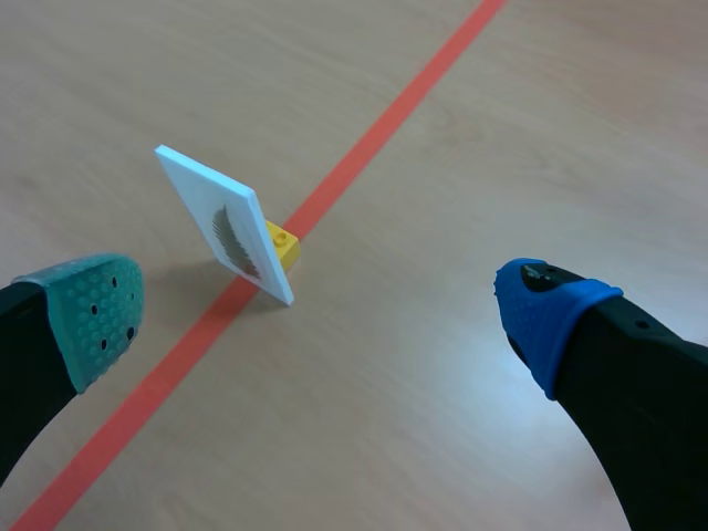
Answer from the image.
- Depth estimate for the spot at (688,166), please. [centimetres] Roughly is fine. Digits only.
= 33
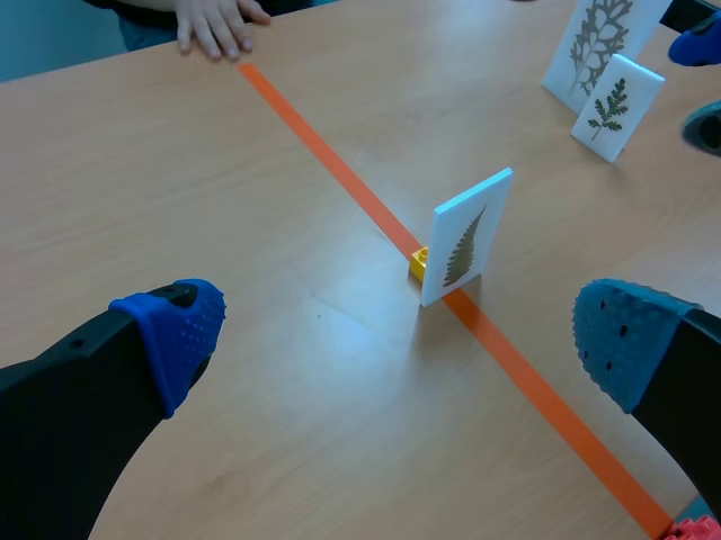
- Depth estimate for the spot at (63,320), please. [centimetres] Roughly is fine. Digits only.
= 33
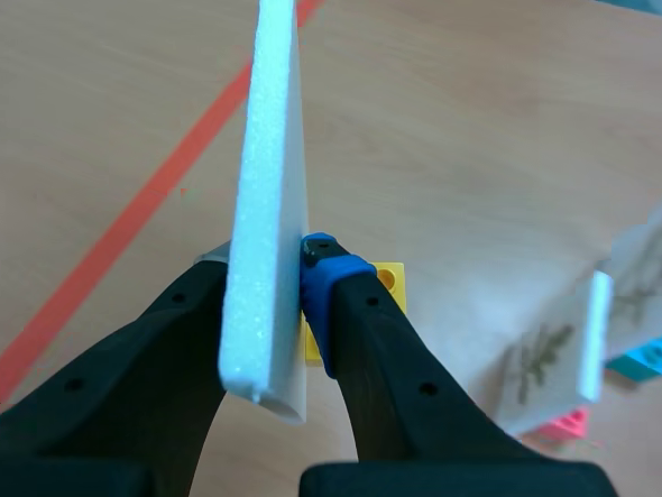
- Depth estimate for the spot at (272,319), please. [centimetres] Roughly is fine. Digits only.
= 7
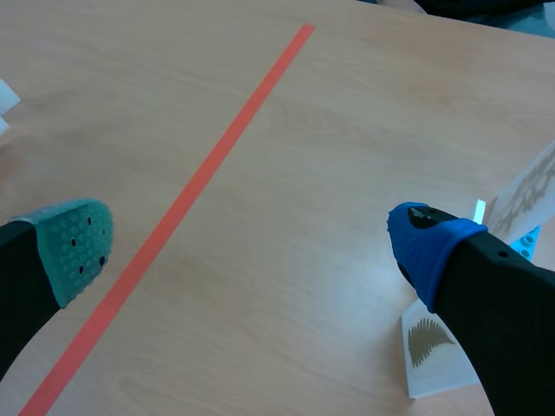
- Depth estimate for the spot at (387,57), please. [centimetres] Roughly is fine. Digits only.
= 48
